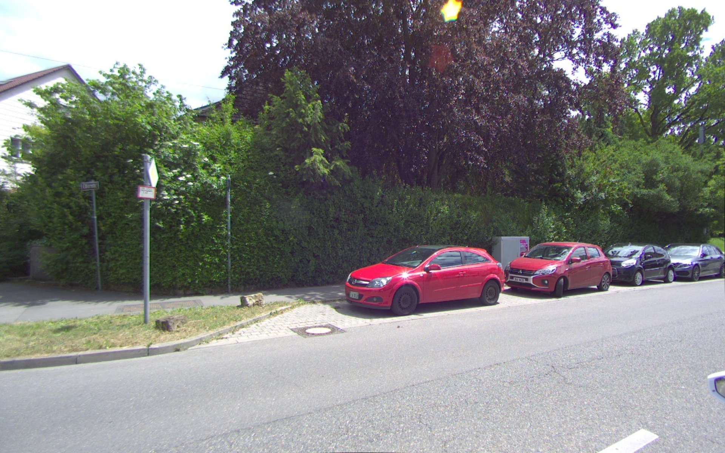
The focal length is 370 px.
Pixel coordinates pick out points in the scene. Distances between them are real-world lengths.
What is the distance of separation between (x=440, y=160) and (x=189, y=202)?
475 inches

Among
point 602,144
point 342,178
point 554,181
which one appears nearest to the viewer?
point 342,178

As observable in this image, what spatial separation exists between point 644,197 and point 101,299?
24.4 m

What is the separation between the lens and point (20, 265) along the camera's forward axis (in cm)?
1164

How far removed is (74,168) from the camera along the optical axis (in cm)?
1044

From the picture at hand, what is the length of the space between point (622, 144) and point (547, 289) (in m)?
18.5

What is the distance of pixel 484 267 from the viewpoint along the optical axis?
9105 millimetres

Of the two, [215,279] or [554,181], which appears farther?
[554,181]

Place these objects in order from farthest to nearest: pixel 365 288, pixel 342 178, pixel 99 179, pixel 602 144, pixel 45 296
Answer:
pixel 602 144 → pixel 342 178 → pixel 99 179 → pixel 45 296 → pixel 365 288

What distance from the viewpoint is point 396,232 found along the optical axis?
1296 cm

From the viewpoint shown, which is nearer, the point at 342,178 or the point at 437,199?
the point at 342,178

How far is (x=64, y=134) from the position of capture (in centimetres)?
1060

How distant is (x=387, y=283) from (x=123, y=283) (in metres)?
7.26

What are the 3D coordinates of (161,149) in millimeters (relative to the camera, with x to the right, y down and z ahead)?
(-5325, -2013, 9735)

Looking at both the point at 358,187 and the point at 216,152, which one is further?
the point at 358,187

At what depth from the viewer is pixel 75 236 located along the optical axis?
10.1m

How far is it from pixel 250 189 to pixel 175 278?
2927mm

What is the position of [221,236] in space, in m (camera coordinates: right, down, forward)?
(-3.84, 0.18, 9.97)

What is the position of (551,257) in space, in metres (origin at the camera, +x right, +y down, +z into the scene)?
(5.38, 0.79, 10.75)

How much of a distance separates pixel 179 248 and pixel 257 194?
2.41m

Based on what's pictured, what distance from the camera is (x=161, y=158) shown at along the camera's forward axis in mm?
9745

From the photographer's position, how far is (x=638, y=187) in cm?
1992

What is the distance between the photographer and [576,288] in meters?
11.4
